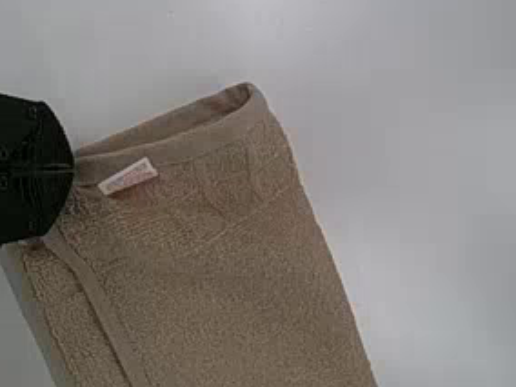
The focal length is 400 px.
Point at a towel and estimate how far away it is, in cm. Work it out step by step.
Pixel: (209, 260)
Edges: (38, 339), (320, 231)
Apparent size = sqrt((320 - 38)^2 + (339 - 231)^2) = 302 px
Actual size ≈ 17.2 cm
Depth = focal length * actual size / apparent size = 400 * 17.2 / 302 = 22.8 cm
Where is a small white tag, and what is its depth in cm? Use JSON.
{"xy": [128, 177], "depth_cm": 20.0}
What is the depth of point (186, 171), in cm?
20.7
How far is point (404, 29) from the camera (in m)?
0.31
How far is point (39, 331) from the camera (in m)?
0.19
